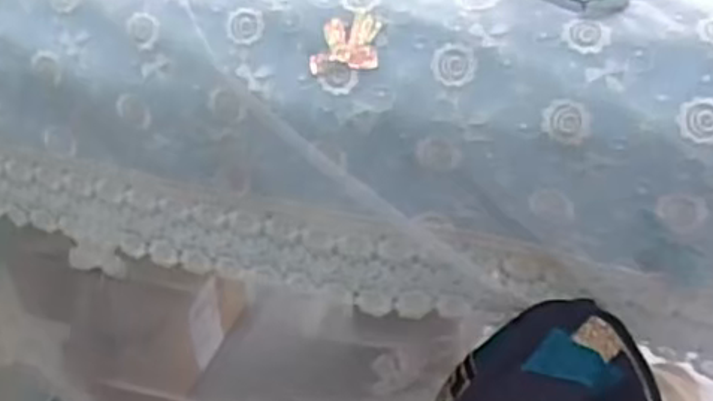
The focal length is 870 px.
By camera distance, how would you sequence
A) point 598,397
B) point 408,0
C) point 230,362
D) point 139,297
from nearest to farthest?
1. point 598,397
2. point 408,0
3. point 139,297
4. point 230,362

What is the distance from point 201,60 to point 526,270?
0.758 feet

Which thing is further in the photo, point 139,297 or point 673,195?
point 139,297

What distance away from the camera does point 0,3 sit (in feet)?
1.87

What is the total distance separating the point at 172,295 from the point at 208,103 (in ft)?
2.24

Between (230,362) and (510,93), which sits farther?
(230,362)

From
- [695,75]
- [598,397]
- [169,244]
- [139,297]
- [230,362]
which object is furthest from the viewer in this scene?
[230,362]

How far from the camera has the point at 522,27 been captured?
0.48m

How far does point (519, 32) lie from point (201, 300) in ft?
2.69

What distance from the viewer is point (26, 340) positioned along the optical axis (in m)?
1.07

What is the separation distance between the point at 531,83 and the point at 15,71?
333 millimetres

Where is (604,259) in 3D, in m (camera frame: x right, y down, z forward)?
(0.139, 0.033, 0.496)

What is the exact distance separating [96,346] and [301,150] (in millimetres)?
729

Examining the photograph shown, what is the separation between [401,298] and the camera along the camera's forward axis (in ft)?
1.82

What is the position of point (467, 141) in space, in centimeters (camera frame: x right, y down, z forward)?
(6.1, -3.2, 48.2)

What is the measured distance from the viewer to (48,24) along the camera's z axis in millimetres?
556

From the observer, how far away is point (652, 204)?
1.525 ft

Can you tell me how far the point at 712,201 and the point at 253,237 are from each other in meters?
0.27

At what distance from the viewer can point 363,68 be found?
1.630 feet

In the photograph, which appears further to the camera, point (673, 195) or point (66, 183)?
point (66, 183)

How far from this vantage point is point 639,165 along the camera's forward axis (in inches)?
18.06

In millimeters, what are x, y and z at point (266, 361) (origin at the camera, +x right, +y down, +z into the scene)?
(-131, 234, 1272)

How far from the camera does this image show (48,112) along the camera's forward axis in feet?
1.87
